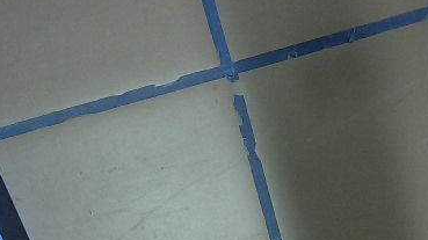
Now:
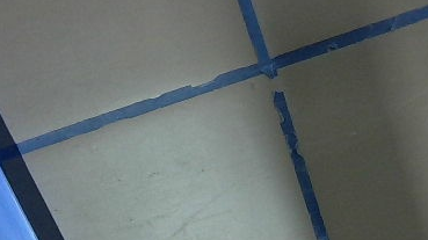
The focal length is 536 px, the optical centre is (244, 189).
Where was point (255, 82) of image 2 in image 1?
[217, 85]
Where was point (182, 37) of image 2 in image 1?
[147, 38]
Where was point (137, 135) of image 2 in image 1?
[100, 129]
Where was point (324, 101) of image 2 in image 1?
[282, 107]
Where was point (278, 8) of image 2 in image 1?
[241, 15]
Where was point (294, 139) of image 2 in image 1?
[251, 142]
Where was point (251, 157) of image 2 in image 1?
[209, 157]
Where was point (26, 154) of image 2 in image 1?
out of view
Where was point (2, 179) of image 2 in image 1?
out of view
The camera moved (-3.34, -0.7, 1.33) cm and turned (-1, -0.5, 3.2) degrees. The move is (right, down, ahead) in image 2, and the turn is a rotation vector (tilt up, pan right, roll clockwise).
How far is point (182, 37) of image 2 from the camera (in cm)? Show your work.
Match in image 1: (147, 38)
Lens distortion: small
With the camera's turn undone = (147, 38) rotated by (1, 0.5, -3.2) degrees = (143, 34)
Shift in x = 143 - 182 = -39 px
Pixels from centre = 143 - 244 = -101 px
Depth = (focal length × move right - pixels from centre × move ahead) / shift = (536 × (-3.34) - (-101) × 1.33) / (-39) = (-1790.24 - (-134.33)) / (-39) = -1655.91 / (-39) = 42.5 cm
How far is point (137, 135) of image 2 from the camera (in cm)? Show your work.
Match in image 1: (100, 129)
Lens distortion: small
With the camera's turn undone = (100, 129) rotated by (1, 0.5, -3.2) degrees = (101, 128)
Shift in x = 101 - 137 = -36 px
Pixels from centre = 101 - 244 = -143 px
Depth = (focal length × move right - pixels from centre × move ahead) / shift = (536 × (-3.34) - (-143) × 1.33) / (-36) = (-1790.24 - (-190.19)) / (-36) = -1600.05 / (-36) = 44.4 cm
